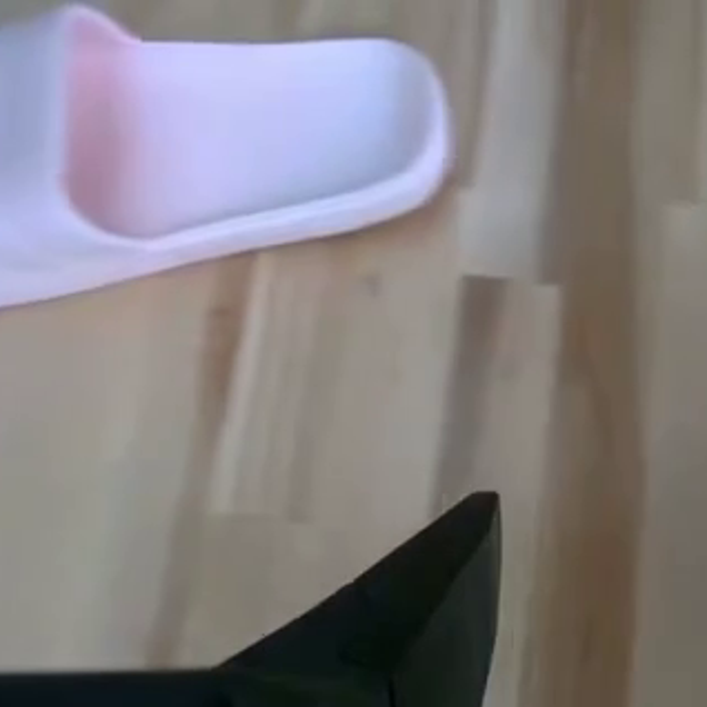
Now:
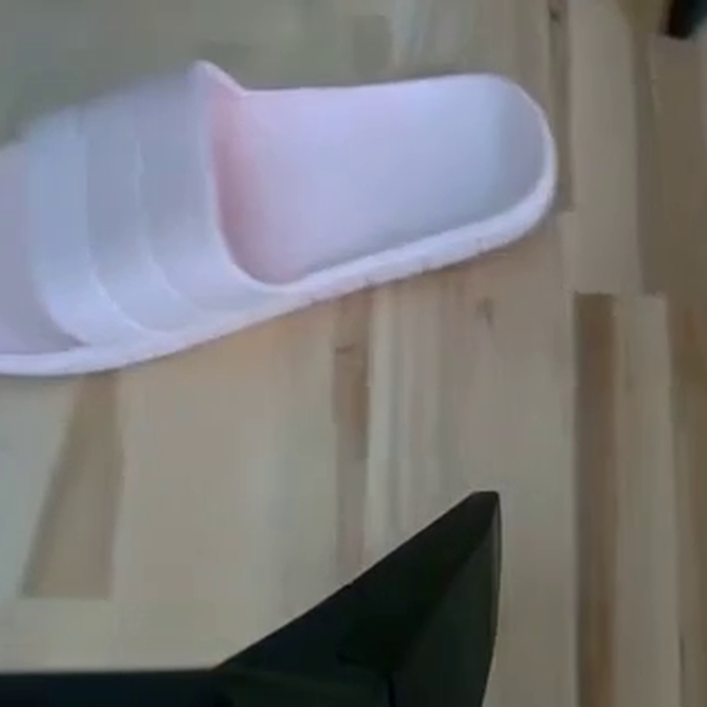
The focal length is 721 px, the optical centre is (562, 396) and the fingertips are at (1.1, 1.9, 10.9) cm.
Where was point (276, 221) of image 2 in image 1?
[152, 175]
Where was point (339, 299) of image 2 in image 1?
[219, 258]
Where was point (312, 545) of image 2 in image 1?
[156, 511]
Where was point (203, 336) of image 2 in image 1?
[74, 286]
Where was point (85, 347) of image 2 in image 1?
out of view
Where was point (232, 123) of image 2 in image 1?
[111, 72]
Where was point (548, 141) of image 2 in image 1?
[441, 112]
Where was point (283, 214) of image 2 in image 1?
[160, 169]
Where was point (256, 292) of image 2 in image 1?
[118, 247]
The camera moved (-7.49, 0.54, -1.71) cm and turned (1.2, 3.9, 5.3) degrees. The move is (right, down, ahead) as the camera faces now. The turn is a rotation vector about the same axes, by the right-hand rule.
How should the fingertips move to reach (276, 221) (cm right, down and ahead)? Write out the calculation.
In image 1: (152, 175)
Lens distortion: small
With the camera's turn undone = (152, 175) rotated by (-1.2, -3.9, -5.3) degrees = (68, 225)
Parallax in x = 68 − 276 = -208 px
Pixels from centre = 68 − 562 = -494 px
Depth = (focal length × move right − pixels from centre × move ahead) ÷ parallax = (721 × (-7.49) − (-494) × (-1.71)) ÷ (-208) = (-5400.29 − 844.74) ÷ (-208) = -6245.03 ÷ (-208) = 30.0 cm
Right of the camera = (x − centre x) × depth ÷ focal length = (276 − 562) × 30.0 ÷ 721 = -11.9 cm
Down from the camera = (y − centre y) × depth ÷ focal length = (221 − 396) × 30.0 ÷ 721 = -7.3 cm
From the fingertips = (right, down, depth) − fingertips = (-11.9, -7.3, 30.0) − (1.1, 1.9, 10.9) = (-13.0, -9.2, 19.1) cm
Would the fingertips close on that exact spot? no
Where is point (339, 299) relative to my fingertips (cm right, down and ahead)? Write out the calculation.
In image 1: (219, 258)
Lens distortion: small
With the camera's turn undone = (219, 258) rotated by (-1.2, -3.9, -5.3) degrees = (147, 304)
Parallax in x = 147 − 339 = -192 px
Pixels from centre = 147 − 562 = -415 px
Depth = (focal length × move right − pixels from centre × move ahead) ÷ parallax = (721 × (-7.49) − (-415) × (-1.71)) ÷ (-192) = (-5400.29 − 709.65) ÷ (-192) = -6109.94 ÷ (-192) = 31.8 cm
Right of the camera = (x − centre x) × depth ÷ focal length = (339 − 562) × 31.8 ÷ 721 = -9.8 cm
Down from the camera = (y − centre y) × depth ÷ focal length = (299 − 396) × 31.8 ÷ 721 = -4.3 cm
From the fingertips = (right, down, depth) − fingertips = (-9.8, -4.3, 31.8) − (1.1, 1.9, 10.9) = (-10.9, -6.2, 20.9) cm
Would the fingertips close on that exact spot? no
